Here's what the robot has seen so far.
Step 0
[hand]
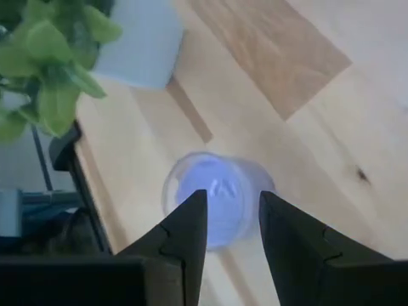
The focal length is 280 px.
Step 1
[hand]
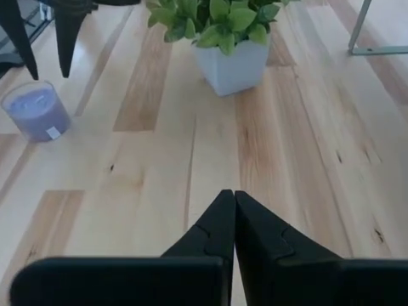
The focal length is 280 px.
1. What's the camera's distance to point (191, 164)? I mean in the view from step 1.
26.4 cm
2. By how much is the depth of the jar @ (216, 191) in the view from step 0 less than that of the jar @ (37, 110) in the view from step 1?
13.8 cm
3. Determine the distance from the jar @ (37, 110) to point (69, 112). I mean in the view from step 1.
5.1 cm
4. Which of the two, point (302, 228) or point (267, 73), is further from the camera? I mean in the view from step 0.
point (267, 73)
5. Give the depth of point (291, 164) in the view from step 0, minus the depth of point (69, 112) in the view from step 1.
-16.9 cm
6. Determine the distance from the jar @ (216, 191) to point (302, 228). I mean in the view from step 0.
7.0 cm
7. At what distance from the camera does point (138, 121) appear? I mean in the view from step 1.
30.9 cm
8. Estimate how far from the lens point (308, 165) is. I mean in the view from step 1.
25.5 cm
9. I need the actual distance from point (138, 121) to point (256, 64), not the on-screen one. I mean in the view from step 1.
14.3 cm
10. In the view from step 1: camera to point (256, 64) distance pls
30.0 cm
